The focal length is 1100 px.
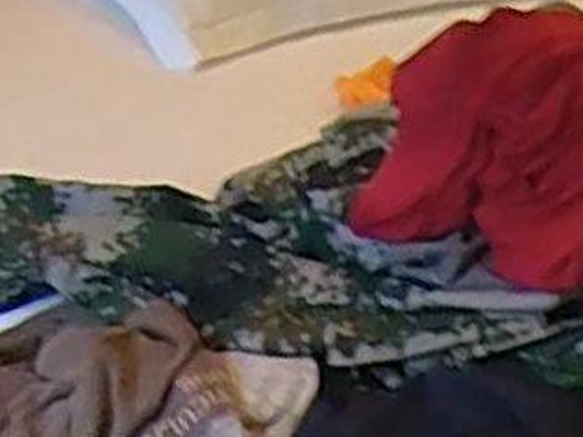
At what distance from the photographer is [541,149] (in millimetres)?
637

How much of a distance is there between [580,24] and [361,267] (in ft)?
0.703

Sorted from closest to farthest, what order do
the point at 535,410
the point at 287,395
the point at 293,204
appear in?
the point at 535,410, the point at 287,395, the point at 293,204

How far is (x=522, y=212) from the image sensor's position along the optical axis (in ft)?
2.089

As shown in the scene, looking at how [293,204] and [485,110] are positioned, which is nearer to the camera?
[485,110]

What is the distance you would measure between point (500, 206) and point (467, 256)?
0.117ft

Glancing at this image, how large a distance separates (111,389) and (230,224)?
166mm

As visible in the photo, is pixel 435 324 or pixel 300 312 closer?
pixel 435 324

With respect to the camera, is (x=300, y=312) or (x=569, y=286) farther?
(x=300, y=312)

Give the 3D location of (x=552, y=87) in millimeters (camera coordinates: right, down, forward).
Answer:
(154, -77, 640)

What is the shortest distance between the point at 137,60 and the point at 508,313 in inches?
30.38

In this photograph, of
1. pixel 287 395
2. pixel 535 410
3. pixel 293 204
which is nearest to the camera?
pixel 535 410

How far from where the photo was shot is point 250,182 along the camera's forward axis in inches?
34.53

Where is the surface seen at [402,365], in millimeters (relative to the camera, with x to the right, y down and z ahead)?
(64, 85, 637)

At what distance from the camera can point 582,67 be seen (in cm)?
63.5

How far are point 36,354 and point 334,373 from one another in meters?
0.210

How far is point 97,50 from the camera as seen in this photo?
4.198 feet

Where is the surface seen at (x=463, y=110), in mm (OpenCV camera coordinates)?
(103, -65, 654)

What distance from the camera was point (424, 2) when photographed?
138.2cm

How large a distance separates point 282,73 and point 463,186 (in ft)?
2.565

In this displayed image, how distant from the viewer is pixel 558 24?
2.129 ft

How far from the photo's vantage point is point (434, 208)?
656 mm

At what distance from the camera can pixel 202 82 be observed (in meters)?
1.313
